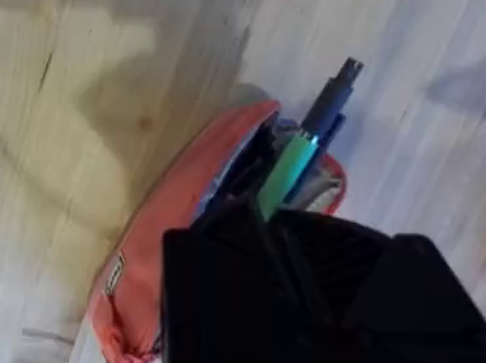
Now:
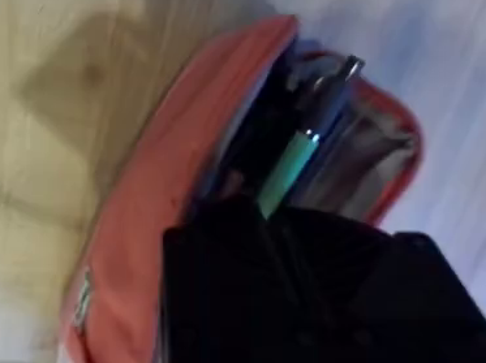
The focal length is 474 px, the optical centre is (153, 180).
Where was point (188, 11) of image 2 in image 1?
[213, 92]
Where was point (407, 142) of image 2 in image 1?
[337, 184]
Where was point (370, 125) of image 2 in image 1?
[318, 174]
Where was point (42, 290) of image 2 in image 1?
[80, 275]
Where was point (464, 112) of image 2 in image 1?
[391, 184]
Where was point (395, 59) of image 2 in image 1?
[345, 141]
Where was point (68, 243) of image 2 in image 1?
[106, 241]
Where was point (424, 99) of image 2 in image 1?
[364, 171]
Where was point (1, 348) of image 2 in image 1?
[40, 318]
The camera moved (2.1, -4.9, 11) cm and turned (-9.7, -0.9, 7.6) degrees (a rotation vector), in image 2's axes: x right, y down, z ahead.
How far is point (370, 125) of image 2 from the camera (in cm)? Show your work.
Same point in image 1: (318, 174)
Lens distortion: small
Corrected for the turn = (318, 174) rotated by (9.7, 0.9, -7.6) degrees = (322, 70)
Shift in y = 70 - 125 = -55 px
Pixels from centre = 70 - 180 = -110 px
Depth = (focal length * move down - pixels from centre * move ahead) / shift = (474 * (-4.9) - (-110) * 11) / (-55) = (-2322.6 - (-1210)) / (-55) = -1112.6 / (-55) = 20.2 cm
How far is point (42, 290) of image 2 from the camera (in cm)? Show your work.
Same point in image 1: (80, 275)
Lens distortion: small
Corrected for the turn = (80, 275) rotated by (9.7, 0.9, -7.6) degrees = (97, 202)
Shift in y = 202 - 290 = -88 px
Pixels from centre = 202 - 180 = 22 px
Depth = (focal length * move down - pixels from centre * move ahead) / shift = (474 * (-4.9) - 22 * 11) / (-88) = (-2322.6 - 242) / (-88) = -2564.6 / (-88) = 29.1 cm
